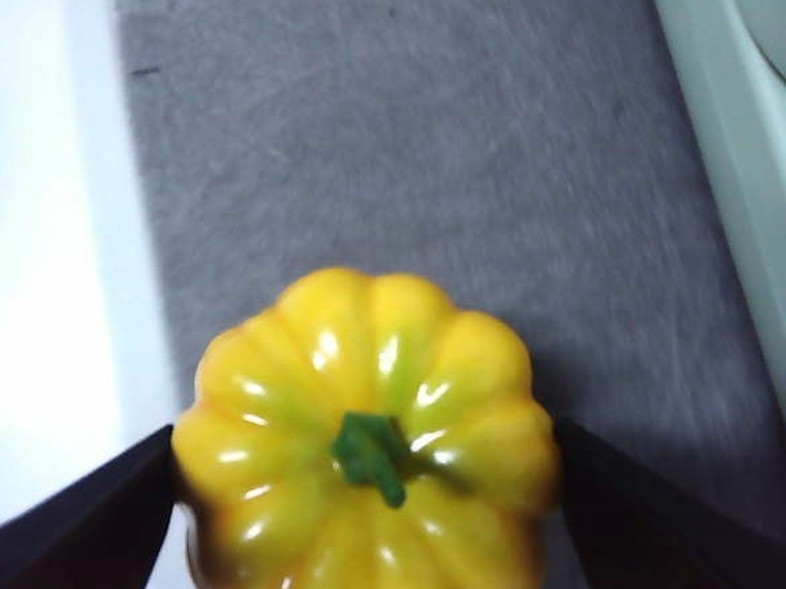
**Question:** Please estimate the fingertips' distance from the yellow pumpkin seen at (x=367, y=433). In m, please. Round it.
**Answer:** 0.03m.

